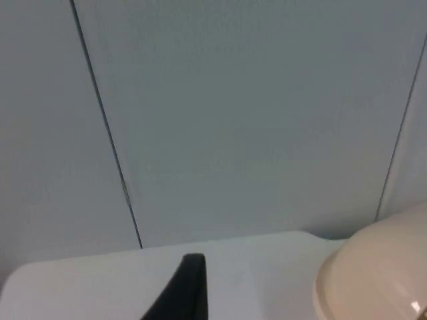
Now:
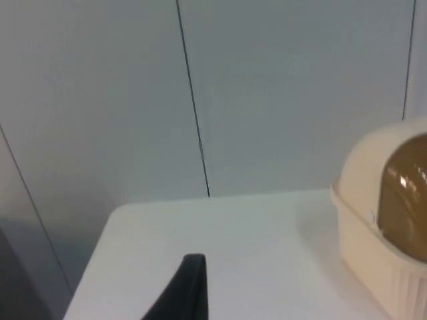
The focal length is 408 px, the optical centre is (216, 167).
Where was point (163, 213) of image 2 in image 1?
[78, 276]
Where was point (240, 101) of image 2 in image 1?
[181, 135]
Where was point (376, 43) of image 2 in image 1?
[374, 61]
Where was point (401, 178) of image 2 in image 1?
out of view
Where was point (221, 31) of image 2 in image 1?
[150, 41]
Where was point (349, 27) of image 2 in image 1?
[340, 39]
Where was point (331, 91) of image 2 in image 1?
[307, 122]
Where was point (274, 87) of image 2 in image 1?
[230, 117]
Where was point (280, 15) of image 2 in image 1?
[241, 21]
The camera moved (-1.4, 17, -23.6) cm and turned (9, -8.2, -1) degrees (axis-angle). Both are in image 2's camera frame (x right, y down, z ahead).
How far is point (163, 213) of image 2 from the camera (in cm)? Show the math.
Same point in image 1: (78, 276)
Lens distortion: small
Without the rotation = (78, 276) rotated by (-9, 8.2, 1) degrees = (132, 341)
Shift in y = 341 − 213 = 128 px
Pixels from centre = 341 − 167 = 174 px
Depth = (focal length × move down − pixels from centre × move ahead) ÷ shift = (408 × 17 − 174 × (-23.6)) ÷ 128 = (6936 − (-4106.4)) ÷ 128 = 11042.4 ÷ 128 = 86.3 cm
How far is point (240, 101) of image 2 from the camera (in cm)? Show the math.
Same point in image 1: (181, 135)
Lens distortion: small
Without the rotation = (181, 135) rotated by (-9, 8.2, 1) degrees = (240, 199)
Shift in y = 199 − 101 = 98 px
Pixels from centre = 199 − 167 = 32 px
Depth = (focal length × move down − pixels from centre × move ahead) ÷ shift = (408 × 17 − 32 × (-23.6)) ÷ 98 = (6936 − (-755.2)) ÷ 98 = 7691.2 ÷ 98 = 78.5 cm
